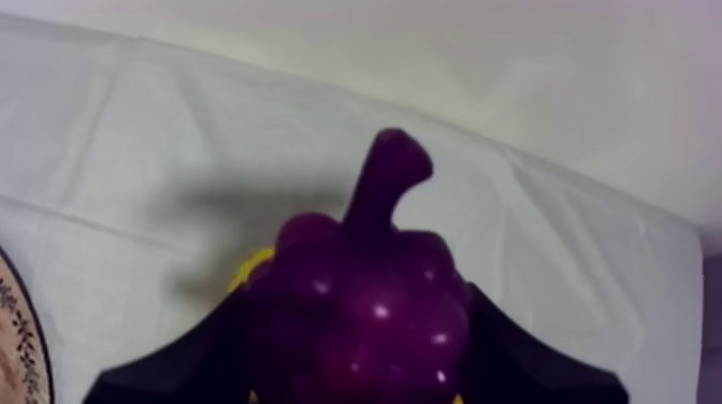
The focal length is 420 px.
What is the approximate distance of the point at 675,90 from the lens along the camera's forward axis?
0.332 meters

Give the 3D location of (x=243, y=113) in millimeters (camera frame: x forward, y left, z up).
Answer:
(377, 123, 85)

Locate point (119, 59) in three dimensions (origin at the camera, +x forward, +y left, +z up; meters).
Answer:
(0.349, 0.257, 0.146)

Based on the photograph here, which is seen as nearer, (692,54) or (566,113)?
(692,54)

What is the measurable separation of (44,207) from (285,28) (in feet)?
0.928

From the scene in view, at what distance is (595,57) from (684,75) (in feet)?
0.338

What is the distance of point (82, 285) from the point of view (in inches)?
11.70

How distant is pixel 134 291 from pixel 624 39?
47.8cm

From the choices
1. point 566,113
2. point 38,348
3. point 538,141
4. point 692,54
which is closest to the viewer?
point 38,348

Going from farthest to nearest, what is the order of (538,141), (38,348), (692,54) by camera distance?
(538,141)
(692,54)
(38,348)

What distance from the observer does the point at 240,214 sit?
356mm

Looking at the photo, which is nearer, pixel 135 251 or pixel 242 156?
pixel 135 251

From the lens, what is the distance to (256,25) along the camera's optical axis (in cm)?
35.4

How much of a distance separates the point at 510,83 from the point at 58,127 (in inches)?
17.53

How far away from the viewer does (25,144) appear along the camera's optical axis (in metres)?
0.301

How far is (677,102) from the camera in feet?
1.132

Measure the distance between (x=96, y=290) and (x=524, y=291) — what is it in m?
0.425

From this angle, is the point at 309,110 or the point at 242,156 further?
the point at 309,110

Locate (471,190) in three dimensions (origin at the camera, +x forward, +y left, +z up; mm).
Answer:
(432, -103, 13)

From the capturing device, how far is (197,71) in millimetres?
372

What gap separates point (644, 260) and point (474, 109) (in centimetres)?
34.2

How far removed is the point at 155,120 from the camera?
349 mm

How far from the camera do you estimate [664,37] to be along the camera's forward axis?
27.9 centimetres
